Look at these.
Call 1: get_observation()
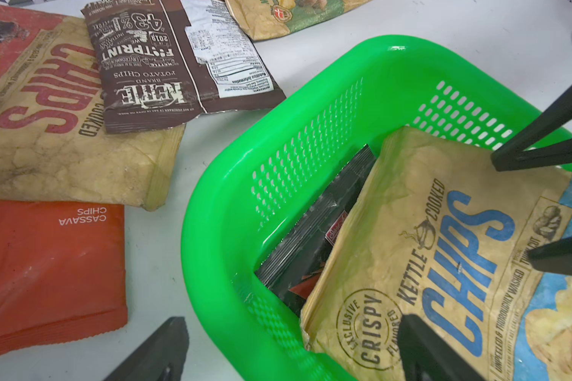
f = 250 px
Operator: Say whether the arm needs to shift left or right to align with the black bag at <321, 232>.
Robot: Right
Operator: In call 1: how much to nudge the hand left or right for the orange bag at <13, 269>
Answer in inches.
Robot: Left 7.0 inches
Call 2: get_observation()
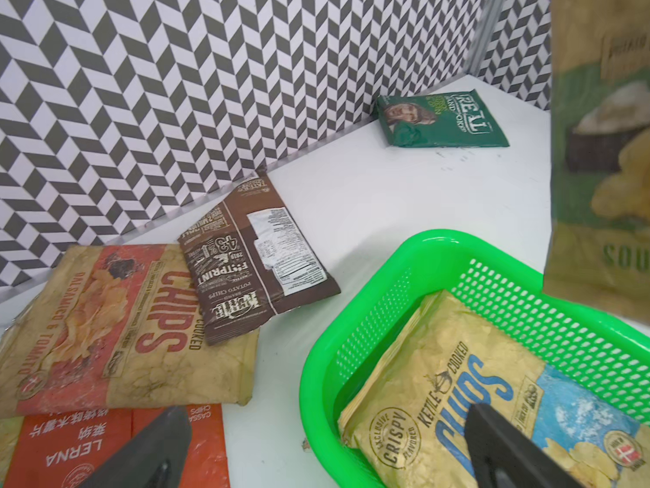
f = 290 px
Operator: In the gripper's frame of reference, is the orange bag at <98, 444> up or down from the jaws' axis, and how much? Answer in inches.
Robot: Down 7.7 inches
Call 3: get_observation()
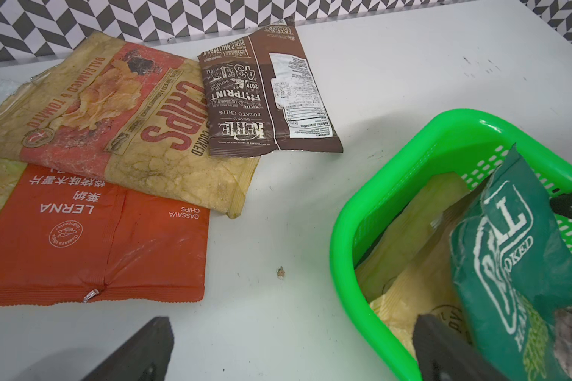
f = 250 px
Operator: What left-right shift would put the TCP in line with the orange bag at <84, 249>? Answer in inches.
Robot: Left 7.0 inches
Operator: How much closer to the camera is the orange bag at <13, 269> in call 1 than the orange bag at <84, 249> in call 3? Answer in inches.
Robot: 2.4 inches
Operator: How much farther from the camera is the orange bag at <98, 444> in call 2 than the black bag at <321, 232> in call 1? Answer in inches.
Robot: 1.9 inches
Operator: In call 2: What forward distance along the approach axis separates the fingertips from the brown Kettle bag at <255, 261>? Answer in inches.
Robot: 10.6 inches
